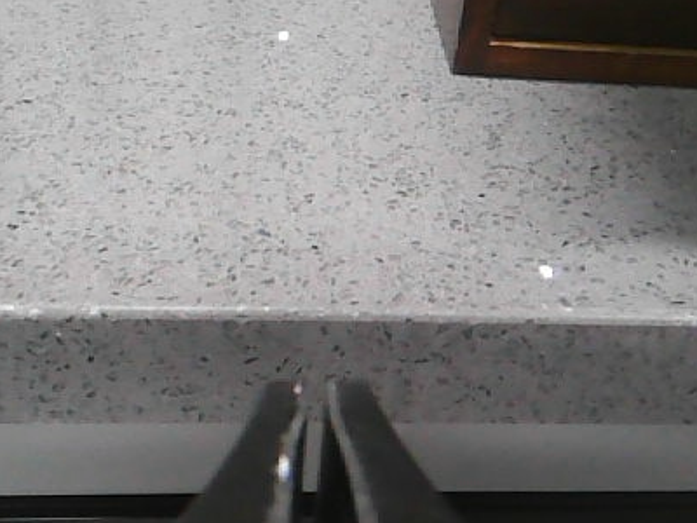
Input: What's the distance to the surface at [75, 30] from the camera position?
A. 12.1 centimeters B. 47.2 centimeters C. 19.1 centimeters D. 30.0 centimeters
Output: D
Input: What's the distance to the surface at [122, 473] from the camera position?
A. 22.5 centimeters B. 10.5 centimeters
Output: A
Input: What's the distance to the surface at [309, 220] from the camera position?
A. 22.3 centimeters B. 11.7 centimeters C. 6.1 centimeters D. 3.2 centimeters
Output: A
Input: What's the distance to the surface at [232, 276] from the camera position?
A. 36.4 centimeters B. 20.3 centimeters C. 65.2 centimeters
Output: B
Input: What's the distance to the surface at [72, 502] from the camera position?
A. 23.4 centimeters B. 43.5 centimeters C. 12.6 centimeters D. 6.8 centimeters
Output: A
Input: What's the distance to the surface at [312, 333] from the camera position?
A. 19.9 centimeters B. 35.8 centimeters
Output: A
